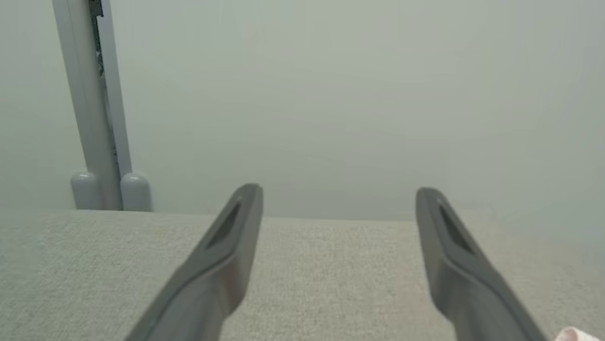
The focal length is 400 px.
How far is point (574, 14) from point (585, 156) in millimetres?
226

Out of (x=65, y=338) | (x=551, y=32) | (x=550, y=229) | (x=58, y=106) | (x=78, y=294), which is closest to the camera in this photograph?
(x=65, y=338)

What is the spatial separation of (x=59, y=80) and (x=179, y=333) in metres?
0.579

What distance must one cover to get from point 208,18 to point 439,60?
306 mm

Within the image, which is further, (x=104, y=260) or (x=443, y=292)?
(x=104, y=260)

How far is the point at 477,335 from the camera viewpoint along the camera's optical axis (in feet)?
0.219

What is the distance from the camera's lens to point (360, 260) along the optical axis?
317 mm

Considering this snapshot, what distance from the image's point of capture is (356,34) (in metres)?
0.509

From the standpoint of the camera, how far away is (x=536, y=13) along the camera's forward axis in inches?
19.03

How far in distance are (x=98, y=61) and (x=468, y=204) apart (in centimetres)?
57.9

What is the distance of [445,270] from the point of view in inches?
3.11

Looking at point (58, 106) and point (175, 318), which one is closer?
point (175, 318)

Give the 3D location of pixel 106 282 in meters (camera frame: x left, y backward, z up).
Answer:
(0.131, -0.274, -0.075)

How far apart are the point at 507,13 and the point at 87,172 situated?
62.9cm

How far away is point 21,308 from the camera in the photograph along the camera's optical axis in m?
0.248

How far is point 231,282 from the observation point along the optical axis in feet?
0.270

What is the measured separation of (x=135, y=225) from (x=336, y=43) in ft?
1.087

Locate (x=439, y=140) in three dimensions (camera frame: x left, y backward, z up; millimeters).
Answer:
(-205, -572, 45)

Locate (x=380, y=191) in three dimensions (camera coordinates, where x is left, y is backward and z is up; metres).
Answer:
(-0.123, -0.615, -0.032)

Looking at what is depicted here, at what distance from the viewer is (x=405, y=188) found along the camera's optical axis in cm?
61.1

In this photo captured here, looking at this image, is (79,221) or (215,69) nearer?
(79,221)

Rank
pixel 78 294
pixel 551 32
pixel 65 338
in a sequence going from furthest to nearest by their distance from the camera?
pixel 551 32 → pixel 78 294 → pixel 65 338

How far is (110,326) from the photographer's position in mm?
240
